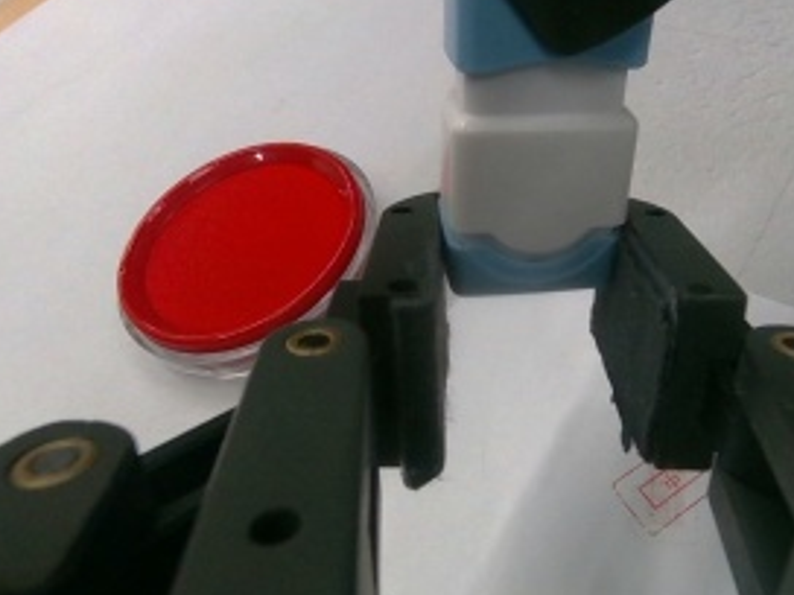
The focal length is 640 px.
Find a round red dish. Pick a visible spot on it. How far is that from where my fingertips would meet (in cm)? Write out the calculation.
Where the fingertips would meet: at (506, 282), depth: about 10.8 cm
Round red dish: at (243, 243), depth: about 18.6 cm
Forward = object depth - fingertip depth = 18.6 - 10.8 = 7.8 cm
Right of the fingertips: about -7.4 cm
Down from the fingertips: about -1.5 cm
Total distance = sqrt(forward^2 + right^2 + down^2) = sqrt(7.8^2 + (-7.4)^2 + (-1.5)^2) = 10.9 cm
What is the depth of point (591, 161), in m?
0.097
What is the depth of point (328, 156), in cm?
19.6
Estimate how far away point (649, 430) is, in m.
0.089
